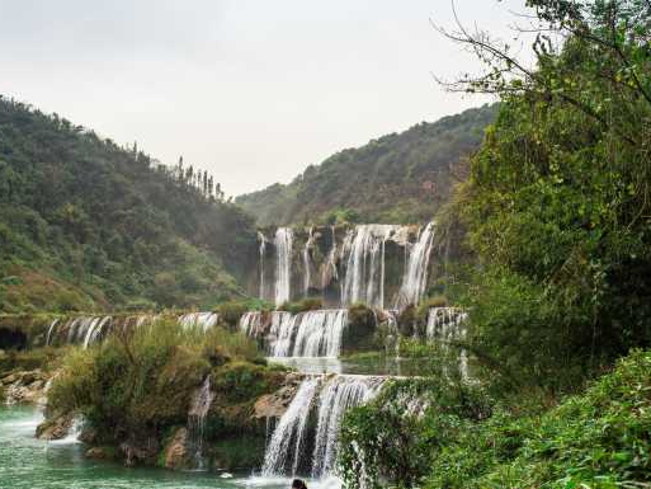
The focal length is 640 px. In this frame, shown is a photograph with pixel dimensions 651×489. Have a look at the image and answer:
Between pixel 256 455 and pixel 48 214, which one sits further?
pixel 48 214

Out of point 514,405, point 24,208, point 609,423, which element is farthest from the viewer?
point 24,208

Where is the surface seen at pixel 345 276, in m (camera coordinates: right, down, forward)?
(1.48, 2.33, 46.98)

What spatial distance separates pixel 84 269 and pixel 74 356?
44.2 metres

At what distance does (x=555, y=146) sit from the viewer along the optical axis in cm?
768

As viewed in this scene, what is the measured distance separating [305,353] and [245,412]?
15161 mm

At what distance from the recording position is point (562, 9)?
21.1 ft

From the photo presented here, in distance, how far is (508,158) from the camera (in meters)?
9.85

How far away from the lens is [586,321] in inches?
310

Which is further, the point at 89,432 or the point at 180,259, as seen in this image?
the point at 180,259

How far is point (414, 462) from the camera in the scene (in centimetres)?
805

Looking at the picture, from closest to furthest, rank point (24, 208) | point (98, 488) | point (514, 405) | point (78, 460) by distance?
point (514, 405) → point (98, 488) → point (78, 460) → point (24, 208)

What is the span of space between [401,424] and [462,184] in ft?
23.0

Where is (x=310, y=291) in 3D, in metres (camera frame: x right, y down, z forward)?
(-1.23, 3.74, 50.80)

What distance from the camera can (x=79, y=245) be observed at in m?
60.7

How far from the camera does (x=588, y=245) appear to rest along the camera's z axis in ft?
22.7

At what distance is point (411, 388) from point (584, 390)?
265 centimetres

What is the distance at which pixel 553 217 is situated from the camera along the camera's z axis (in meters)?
7.98

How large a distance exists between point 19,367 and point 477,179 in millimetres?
25949

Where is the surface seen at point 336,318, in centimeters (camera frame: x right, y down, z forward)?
(52, 337, 2922)

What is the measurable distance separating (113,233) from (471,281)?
194 ft

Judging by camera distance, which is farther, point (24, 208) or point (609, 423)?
point (24, 208)

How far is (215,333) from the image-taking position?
661 inches
